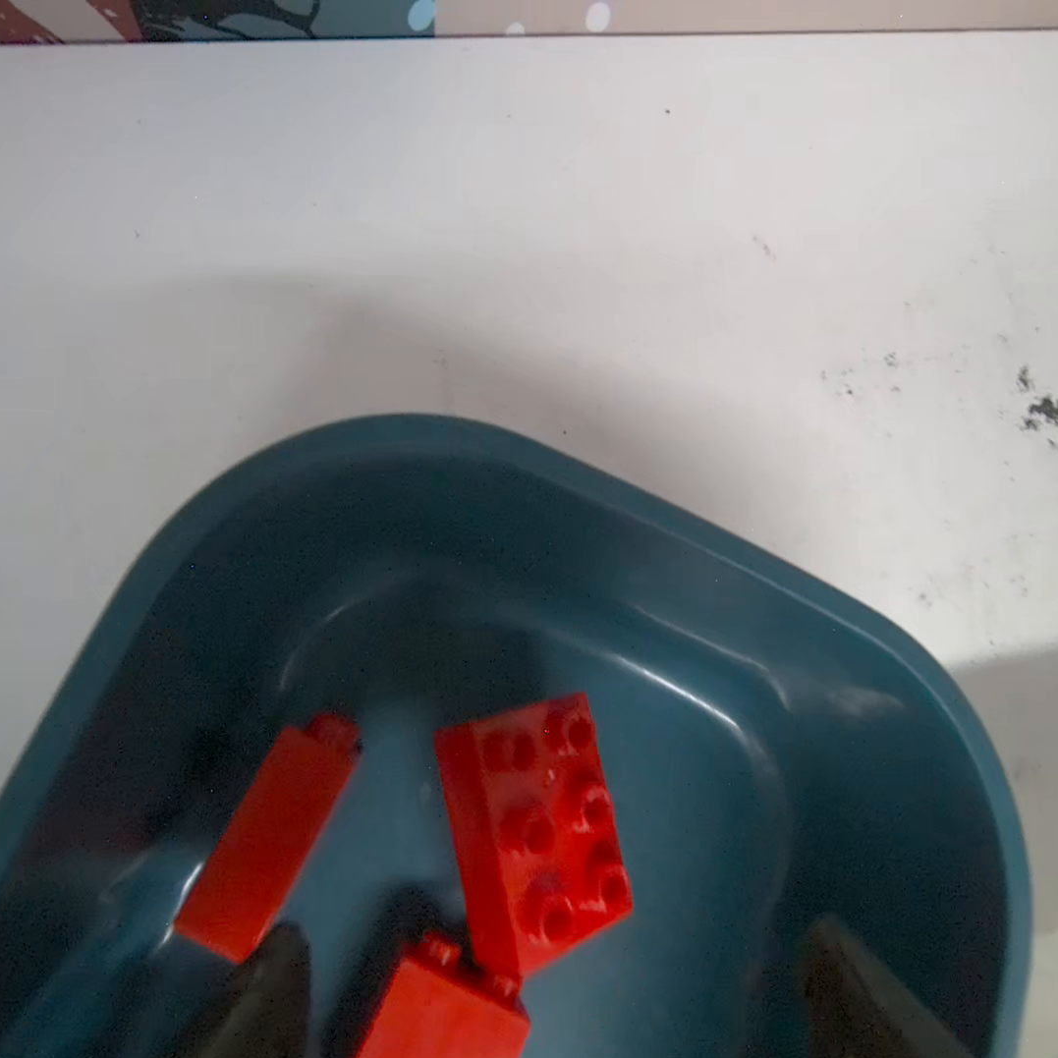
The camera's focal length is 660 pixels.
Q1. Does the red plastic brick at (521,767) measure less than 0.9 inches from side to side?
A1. No.

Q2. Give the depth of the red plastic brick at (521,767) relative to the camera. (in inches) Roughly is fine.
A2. 6

